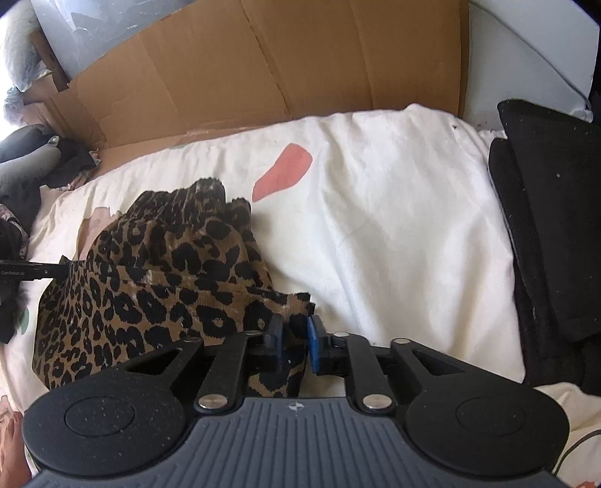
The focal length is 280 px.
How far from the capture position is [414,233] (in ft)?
0.648

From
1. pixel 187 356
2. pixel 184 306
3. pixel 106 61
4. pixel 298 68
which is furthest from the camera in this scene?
pixel 106 61

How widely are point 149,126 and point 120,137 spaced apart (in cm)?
13.1

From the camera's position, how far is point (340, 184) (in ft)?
0.759

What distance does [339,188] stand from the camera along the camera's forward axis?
0.227m

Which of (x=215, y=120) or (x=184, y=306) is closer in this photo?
(x=184, y=306)

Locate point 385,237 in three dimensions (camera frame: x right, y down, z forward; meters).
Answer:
(0.063, -0.014, 0.202)

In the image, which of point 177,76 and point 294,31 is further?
point 177,76

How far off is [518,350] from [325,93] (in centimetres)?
33.6

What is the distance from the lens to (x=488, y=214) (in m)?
0.182

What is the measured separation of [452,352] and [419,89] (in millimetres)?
278

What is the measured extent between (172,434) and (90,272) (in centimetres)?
23.1

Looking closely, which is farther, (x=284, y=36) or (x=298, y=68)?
(x=298, y=68)

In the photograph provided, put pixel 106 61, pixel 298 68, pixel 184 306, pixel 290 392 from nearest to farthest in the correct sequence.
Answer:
pixel 290 392 → pixel 184 306 → pixel 298 68 → pixel 106 61

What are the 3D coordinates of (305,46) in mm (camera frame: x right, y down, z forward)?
(6, -238, 251)

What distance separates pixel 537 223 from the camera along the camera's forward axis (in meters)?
0.157

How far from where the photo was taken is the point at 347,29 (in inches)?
8.50

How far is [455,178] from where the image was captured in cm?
20.8

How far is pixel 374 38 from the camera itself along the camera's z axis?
0.217 metres

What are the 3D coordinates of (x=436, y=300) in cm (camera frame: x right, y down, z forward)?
(9.0, 2.9, 17.0)

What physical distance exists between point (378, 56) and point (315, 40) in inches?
2.80

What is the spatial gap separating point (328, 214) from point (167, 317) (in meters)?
0.133

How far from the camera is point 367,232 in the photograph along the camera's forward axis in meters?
0.195
